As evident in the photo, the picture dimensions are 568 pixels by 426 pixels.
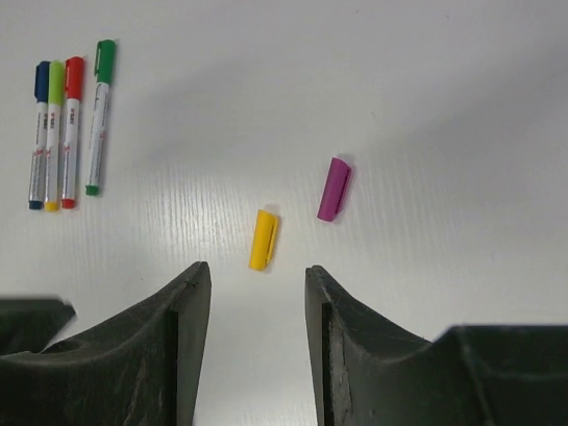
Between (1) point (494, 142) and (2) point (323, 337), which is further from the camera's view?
(1) point (494, 142)

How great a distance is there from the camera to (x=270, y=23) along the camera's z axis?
31.9 centimetres

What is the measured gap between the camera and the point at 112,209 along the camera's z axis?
33.9 centimetres

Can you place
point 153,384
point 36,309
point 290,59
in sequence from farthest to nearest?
1. point 290,59
2. point 36,309
3. point 153,384

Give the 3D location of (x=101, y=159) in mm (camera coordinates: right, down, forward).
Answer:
(-158, -46, 351)

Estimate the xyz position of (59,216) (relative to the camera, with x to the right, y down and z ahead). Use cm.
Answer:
(-19.9, 0.3, 35.6)

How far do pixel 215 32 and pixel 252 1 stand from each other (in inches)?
1.51

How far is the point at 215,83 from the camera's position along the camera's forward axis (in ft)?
1.069

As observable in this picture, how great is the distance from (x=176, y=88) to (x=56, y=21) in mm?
169

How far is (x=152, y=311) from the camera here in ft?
0.312

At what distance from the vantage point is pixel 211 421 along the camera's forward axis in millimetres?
282

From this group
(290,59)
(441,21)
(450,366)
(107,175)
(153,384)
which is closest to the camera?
(450,366)

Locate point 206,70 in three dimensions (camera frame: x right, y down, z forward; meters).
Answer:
(-0.062, -0.115, 0.331)

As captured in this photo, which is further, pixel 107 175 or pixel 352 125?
pixel 107 175

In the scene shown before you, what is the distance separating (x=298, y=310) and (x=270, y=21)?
0.220m

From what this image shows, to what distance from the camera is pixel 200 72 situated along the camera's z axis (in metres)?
0.332

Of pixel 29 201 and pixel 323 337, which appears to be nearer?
pixel 323 337

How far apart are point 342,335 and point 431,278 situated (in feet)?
0.624

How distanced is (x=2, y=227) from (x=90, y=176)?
116 mm

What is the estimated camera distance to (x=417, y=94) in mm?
274

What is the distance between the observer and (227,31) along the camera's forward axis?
0.330 meters

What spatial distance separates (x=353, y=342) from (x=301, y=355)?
207 millimetres

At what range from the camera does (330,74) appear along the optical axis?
11.65 inches
